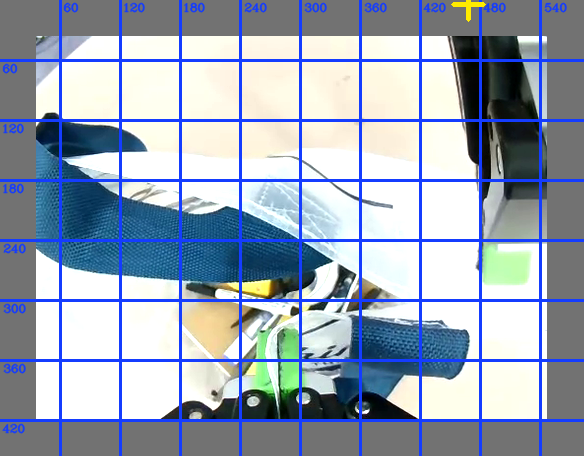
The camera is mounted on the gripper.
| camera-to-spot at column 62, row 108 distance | 47.4cm |
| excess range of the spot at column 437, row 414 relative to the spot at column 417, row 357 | 20.1cm |
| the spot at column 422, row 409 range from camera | 33.7cm |
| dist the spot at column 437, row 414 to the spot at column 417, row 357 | 27.5cm |
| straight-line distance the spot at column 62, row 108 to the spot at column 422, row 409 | 66.2cm |
